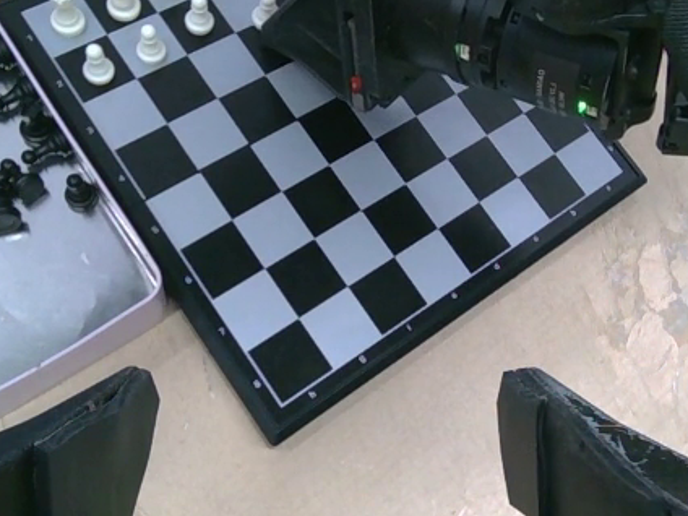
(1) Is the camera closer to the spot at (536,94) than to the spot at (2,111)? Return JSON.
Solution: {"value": true}
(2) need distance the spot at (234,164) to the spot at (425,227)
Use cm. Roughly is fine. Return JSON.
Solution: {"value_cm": 11}
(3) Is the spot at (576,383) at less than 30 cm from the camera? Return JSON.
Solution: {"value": false}
